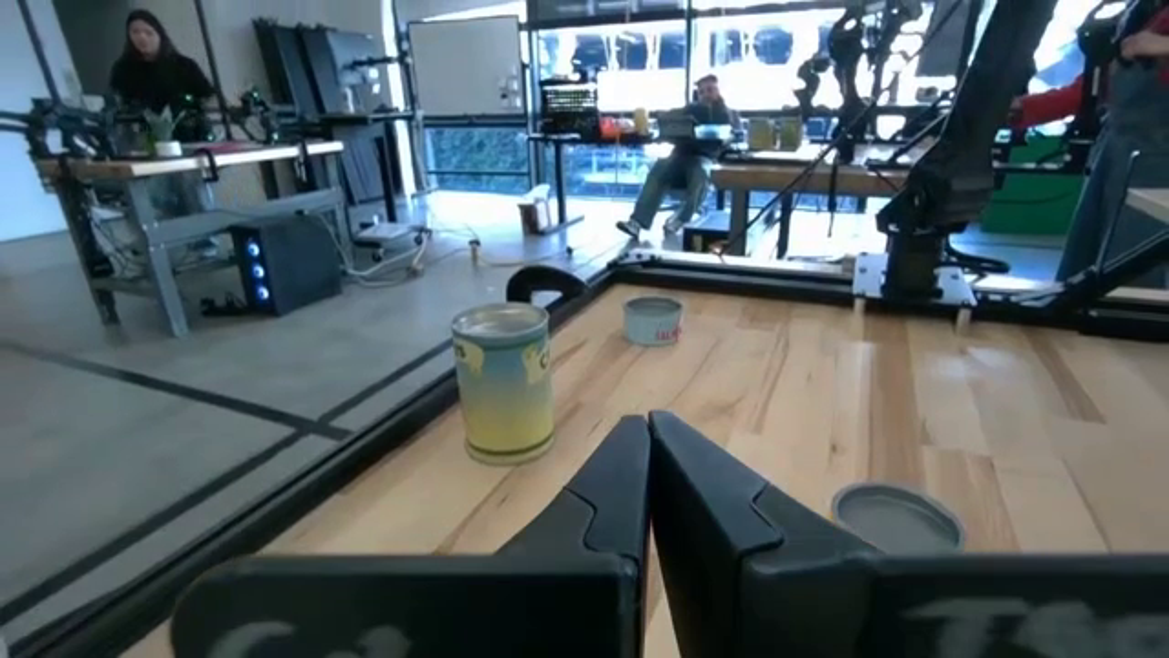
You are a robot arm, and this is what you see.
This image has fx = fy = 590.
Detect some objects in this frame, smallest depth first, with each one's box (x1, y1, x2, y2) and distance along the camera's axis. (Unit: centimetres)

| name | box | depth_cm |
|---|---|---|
| gray metal lid | [831, 483, 964, 556] | 31.7 |
| yellow tin can | [453, 303, 553, 464] | 39.0 |
| gray metal lid | [451, 303, 548, 340] | 41.2 |
| small gray tin | [625, 296, 683, 347] | 61.1 |
| gray metal lid | [625, 296, 683, 316] | 63.8 |
| yellow tin can | [778, 117, 804, 152] | 209.6 |
| yellow tin can | [747, 119, 776, 152] | 213.9 |
| black computer tower | [681, 210, 729, 254] | 273.6 |
| black computer tower | [230, 214, 342, 316] | 321.2 |
| whiteboard | [409, 16, 526, 117] | 502.2 |

